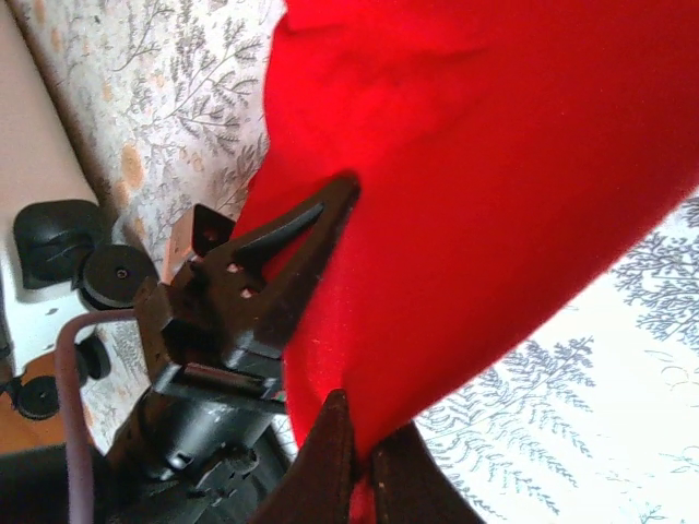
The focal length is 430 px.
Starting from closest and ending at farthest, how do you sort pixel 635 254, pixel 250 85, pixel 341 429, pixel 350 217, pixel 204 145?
pixel 341 429 < pixel 635 254 < pixel 350 217 < pixel 250 85 < pixel 204 145

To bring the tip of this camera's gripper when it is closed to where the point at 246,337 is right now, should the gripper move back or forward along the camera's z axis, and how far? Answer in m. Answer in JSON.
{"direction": "forward", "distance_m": 0.065}

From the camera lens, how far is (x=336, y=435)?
69 millimetres

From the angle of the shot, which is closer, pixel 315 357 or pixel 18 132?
pixel 315 357

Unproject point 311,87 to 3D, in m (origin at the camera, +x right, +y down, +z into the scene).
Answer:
(-0.019, -0.086, 0.205)

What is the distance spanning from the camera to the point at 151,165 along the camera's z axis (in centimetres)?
34.7

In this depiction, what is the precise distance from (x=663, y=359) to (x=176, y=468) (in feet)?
0.66

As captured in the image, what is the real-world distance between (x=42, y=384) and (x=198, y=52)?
1.517ft

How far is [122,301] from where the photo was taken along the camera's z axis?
358mm

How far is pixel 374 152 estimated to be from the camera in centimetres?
18.0

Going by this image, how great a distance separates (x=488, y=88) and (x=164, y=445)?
0.20 meters

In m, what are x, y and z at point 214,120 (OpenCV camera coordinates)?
(-0.090, -0.096, 0.279)

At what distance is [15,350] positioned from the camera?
430mm

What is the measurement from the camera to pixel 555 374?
176 millimetres

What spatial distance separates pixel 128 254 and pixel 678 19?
39.5 centimetres

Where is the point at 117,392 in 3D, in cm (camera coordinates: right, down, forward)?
(-30.8, 16.6, 55.5)

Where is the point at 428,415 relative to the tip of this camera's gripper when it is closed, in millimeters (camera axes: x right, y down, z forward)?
(39, 47, 130)

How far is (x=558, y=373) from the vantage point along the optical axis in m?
0.18

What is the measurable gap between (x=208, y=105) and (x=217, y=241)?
3.96 inches

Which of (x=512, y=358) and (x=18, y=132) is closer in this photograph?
(x=512, y=358)

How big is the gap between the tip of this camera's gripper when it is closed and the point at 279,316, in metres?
0.08

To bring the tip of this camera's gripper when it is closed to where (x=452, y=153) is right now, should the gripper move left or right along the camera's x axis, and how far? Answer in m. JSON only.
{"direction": "right", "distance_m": 0.034}

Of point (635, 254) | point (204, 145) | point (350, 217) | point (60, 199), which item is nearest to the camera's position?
point (635, 254)

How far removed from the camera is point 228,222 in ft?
0.85

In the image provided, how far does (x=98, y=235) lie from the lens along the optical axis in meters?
0.39

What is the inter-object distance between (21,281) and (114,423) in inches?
13.03
